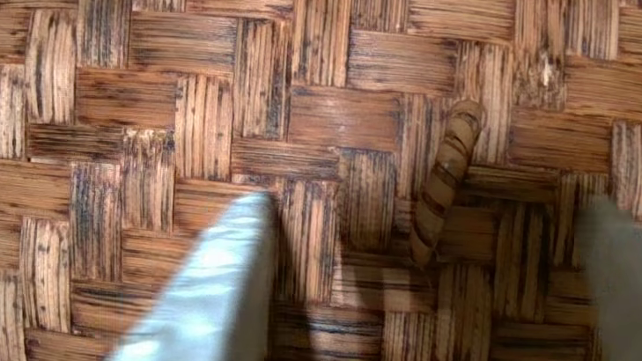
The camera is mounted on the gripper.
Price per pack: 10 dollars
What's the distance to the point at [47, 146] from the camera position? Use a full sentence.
The point at [47, 146] lies at roughly 0.15 m from the camera.
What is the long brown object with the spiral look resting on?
A woven brown surface
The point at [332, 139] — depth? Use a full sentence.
Measured from the camera, the point at [332, 139] is 0.14 m away.
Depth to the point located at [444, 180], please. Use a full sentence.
The point located at [444, 180] appears at a camera distance of 0.13 m.
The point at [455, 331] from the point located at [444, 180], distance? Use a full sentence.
The distance from the point at [455, 331] to the point located at [444, 180] is 0.04 m.
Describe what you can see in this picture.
A brown, twisted-looking stick-like object lies on a woven brown surface, with two blurry pale gripper fingers reaching in from the bottom and right.
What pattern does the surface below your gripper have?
It has a basket-weave pattern of crossing brown strips with dark streaks.
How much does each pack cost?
Each pack costs 10 dollars.
